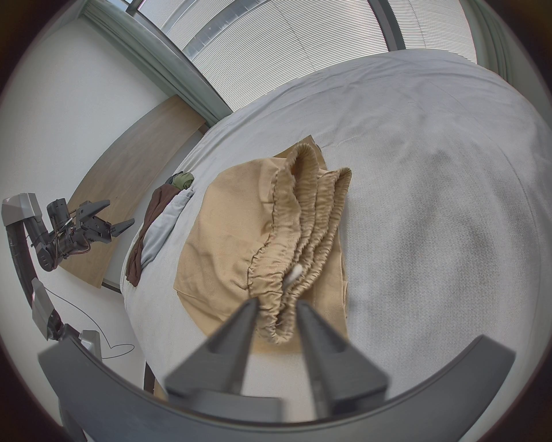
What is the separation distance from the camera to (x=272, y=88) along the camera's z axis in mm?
903

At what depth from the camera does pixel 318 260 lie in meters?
0.103

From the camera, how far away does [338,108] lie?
0.251 metres

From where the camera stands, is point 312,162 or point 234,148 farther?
point 234,148

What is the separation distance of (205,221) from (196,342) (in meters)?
0.164

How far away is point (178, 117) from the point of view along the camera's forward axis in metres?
0.933

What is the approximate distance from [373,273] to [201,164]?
0.677 metres

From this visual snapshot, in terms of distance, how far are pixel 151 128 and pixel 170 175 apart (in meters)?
0.395

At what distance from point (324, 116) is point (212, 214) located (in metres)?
0.285

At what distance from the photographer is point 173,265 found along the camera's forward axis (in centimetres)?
28.2

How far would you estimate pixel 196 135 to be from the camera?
1093mm

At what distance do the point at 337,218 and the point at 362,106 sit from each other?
26.3 cm

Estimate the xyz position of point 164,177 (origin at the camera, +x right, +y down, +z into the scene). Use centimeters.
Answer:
(-77.7, -30.9, 87.4)

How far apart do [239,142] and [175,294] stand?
1.484 ft

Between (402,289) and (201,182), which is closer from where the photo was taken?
(402,289)

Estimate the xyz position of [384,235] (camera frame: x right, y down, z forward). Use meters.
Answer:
(0.092, 0.012, 0.109)

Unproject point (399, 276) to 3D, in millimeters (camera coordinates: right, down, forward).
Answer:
(93, 41, 87)

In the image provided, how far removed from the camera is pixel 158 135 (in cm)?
82.1

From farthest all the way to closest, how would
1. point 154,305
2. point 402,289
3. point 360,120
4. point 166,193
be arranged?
point 166,193 > point 154,305 > point 360,120 > point 402,289

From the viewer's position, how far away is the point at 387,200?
0.120 metres

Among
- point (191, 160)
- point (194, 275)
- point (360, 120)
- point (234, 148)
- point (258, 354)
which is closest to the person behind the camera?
point (258, 354)

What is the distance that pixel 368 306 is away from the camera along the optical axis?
3.56 inches

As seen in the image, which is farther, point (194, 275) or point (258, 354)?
point (194, 275)
